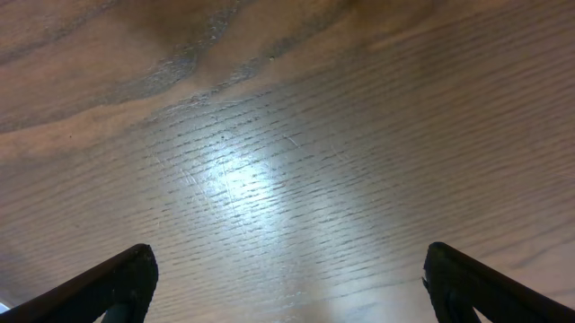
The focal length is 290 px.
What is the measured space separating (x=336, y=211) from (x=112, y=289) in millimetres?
123

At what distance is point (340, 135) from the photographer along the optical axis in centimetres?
15.0

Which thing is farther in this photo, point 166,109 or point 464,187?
point 464,187

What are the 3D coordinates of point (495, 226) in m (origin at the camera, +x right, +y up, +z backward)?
(0.133, -0.042, -0.183)

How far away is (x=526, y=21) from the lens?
0.125 metres

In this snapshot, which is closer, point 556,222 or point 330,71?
point 330,71

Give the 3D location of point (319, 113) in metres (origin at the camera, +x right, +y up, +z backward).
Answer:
(0.017, 0.023, -0.144)

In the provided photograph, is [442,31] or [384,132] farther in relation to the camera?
[384,132]

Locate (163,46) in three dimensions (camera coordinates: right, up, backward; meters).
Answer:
(-0.053, 0.050, -0.127)

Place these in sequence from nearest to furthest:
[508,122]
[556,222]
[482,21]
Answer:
[482,21] < [508,122] < [556,222]

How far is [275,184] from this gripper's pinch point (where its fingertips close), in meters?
0.072

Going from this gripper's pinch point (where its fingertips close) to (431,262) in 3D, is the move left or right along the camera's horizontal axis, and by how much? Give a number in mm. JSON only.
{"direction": "right", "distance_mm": 45}

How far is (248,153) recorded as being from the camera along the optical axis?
154 millimetres

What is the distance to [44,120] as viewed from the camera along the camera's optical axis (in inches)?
5.61

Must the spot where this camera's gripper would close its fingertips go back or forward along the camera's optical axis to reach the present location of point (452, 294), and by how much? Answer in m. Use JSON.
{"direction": "back", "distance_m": 0.018}

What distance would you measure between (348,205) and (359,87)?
7.0 centimetres

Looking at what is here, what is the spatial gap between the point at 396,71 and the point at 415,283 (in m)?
0.154

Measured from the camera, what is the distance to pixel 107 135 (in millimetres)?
147

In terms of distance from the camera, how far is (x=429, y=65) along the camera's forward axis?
0.438 feet

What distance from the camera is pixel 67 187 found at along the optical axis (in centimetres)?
16.1

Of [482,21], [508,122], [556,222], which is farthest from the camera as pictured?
[556,222]

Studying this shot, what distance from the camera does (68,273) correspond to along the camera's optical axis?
19.4 centimetres

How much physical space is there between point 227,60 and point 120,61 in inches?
1.89

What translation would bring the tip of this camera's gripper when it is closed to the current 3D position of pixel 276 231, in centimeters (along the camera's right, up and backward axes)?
(-0.5, -0.9, -8.5)

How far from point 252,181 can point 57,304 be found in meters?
0.106

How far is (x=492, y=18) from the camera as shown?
4.90 inches
